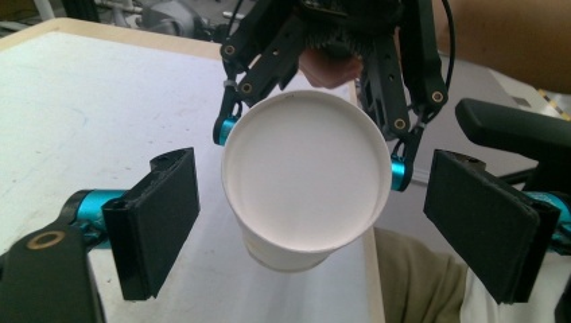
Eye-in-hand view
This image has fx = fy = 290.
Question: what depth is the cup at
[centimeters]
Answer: The camera is 10.1 centimeters from the cup.

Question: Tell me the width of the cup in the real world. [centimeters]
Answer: I'd put it at 5.6 centimeters.

